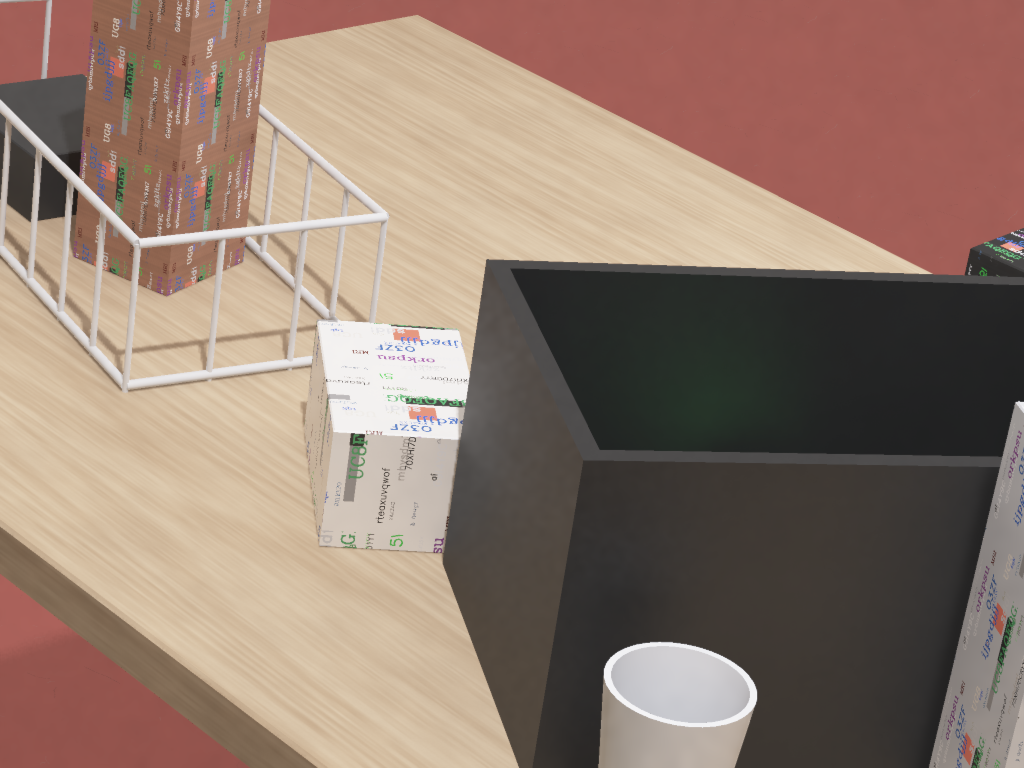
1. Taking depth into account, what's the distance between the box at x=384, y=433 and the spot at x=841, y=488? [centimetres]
28 cm.
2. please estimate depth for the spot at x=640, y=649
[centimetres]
127 cm.
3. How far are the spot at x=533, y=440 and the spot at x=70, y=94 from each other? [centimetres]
65 cm.
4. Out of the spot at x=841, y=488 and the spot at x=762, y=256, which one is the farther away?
The spot at x=762, y=256.
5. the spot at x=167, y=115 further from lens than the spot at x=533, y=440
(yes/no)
Yes.
